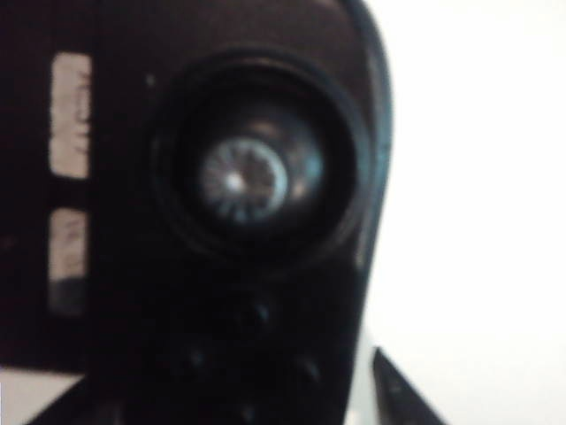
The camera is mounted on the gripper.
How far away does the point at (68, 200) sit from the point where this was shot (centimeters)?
Approx. 6.8 centimeters.
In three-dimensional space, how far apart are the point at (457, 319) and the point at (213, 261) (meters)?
Approx. 0.075 meters.
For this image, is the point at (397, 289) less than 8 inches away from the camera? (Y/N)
Y.
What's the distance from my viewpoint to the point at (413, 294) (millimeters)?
Approx. 106 millimeters.
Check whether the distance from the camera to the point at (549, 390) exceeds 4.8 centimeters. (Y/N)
Y.
